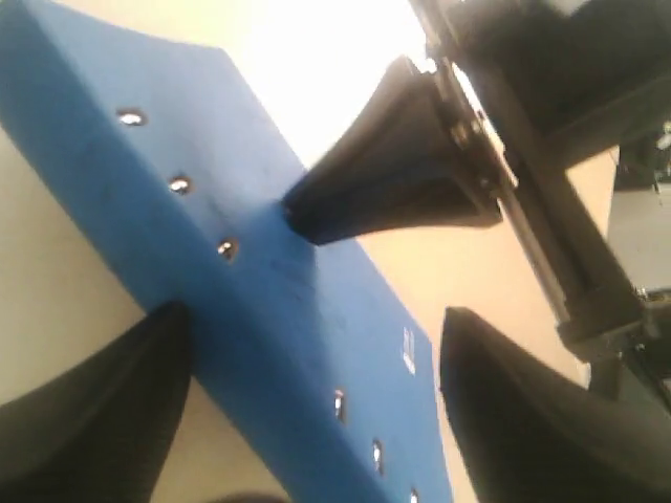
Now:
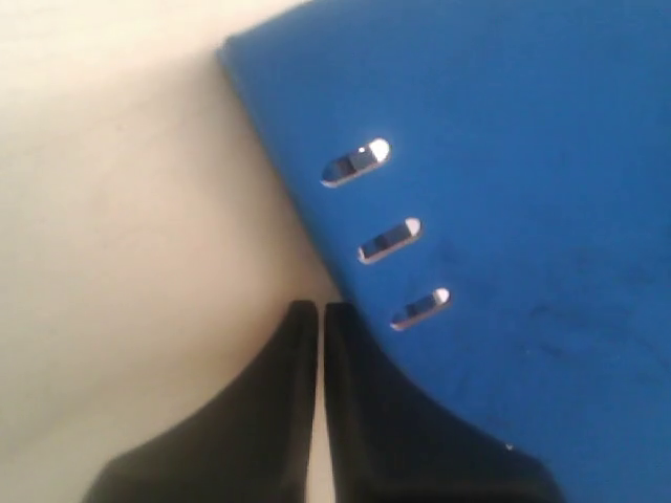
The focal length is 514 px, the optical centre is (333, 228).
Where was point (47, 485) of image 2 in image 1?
out of view
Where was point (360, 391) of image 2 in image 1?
on the gripper
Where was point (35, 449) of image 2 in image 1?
out of view
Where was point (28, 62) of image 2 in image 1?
out of view
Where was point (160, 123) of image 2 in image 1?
out of view
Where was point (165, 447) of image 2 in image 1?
on the gripper
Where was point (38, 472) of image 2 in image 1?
out of view
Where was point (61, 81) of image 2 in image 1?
out of view
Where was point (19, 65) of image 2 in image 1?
out of view
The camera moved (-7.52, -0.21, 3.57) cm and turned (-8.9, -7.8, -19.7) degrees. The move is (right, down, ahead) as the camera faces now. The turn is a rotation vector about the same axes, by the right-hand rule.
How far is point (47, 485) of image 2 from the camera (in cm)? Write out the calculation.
In image 1: out of view, so can't triangulate
Estimated depth: about 9.1 cm
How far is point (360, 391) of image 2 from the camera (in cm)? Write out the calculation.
In image 1: it moves with the camera, so can't triangulate
Estimated depth: about 7.8 cm
